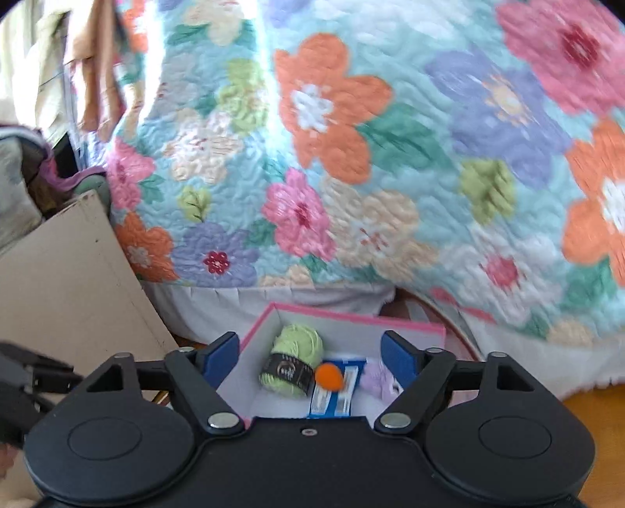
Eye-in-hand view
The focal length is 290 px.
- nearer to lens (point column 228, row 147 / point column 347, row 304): Point column 228, row 147.
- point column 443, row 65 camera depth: 18.1 cm.
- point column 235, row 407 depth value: 40.5 cm.
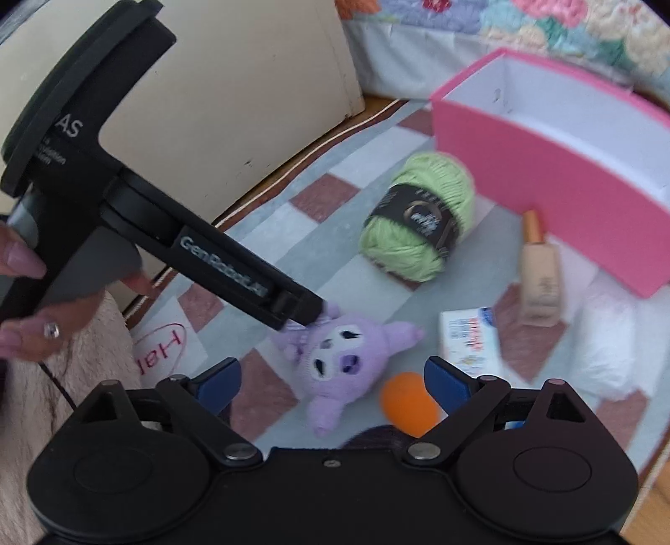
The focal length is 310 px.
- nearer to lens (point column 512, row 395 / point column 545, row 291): Point column 512, row 395.
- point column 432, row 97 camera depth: 24.7 cm.
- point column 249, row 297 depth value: 11.6 cm.
